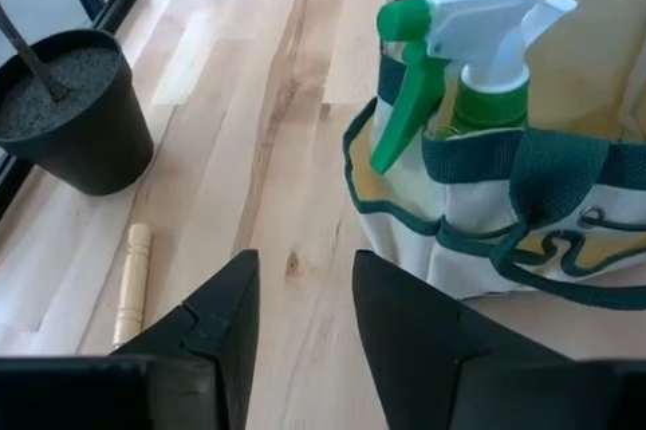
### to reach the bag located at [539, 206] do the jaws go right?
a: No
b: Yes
b

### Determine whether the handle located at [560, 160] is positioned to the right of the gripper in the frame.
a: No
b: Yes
b

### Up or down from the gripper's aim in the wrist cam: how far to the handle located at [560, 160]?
Up: 12 millimeters

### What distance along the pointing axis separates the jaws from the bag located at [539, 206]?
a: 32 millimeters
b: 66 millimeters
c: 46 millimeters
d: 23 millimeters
b

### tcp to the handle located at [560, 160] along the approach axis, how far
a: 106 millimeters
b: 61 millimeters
b

